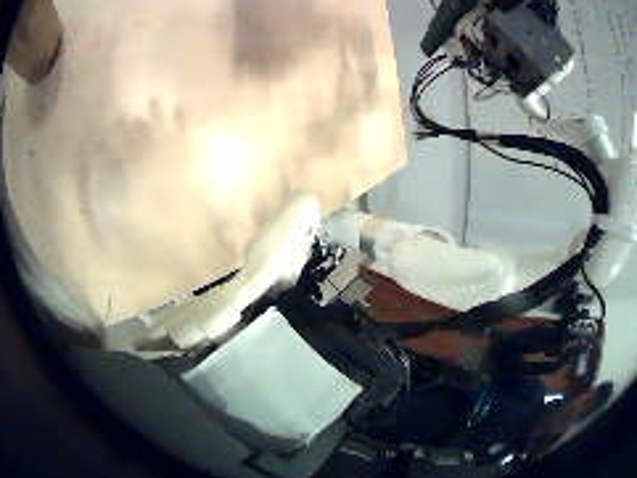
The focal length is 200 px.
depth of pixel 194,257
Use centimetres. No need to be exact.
~34 centimetres
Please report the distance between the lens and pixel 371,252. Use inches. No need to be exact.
~18 inches
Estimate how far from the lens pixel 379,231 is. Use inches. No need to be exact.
~17 inches
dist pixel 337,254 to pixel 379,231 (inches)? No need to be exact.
~7 inches
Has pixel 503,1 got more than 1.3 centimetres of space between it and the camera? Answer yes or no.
yes
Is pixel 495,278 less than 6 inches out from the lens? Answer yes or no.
no
